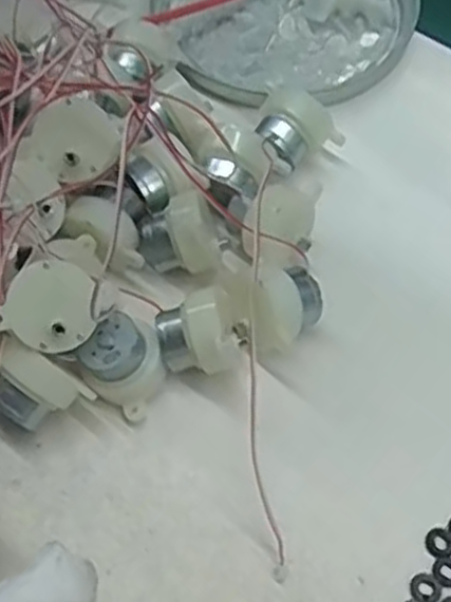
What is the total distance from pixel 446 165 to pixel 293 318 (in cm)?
11.9

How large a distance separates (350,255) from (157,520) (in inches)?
5.26

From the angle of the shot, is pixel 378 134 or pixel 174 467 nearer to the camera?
pixel 174 467

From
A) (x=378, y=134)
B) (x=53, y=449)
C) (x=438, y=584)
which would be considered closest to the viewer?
(x=438, y=584)

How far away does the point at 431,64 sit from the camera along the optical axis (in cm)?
40.2

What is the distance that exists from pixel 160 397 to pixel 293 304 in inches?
2.44

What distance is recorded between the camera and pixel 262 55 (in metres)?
0.41

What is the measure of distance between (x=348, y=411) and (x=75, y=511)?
10.8 cm

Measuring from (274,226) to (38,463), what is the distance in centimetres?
12.8

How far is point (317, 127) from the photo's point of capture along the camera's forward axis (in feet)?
1.17

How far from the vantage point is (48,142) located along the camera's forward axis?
311mm

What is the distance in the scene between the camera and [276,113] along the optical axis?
356mm

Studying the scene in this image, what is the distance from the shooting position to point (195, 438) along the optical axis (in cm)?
29.7

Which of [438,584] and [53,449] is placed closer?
[438,584]

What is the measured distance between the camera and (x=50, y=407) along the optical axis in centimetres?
29.1

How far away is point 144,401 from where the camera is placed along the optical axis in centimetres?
30.3

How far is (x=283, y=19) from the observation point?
0.41 m

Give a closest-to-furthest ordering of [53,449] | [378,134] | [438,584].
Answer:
[438,584]
[53,449]
[378,134]

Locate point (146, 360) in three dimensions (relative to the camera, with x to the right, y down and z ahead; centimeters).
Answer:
(-2.9, 2.2, 29.3)

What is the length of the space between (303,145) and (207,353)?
0.11 m

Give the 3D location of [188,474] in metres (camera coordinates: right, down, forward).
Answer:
(-0.014, 0.064, 0.290)

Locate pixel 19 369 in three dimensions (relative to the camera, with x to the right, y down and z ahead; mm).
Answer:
(-73, 24, 280)
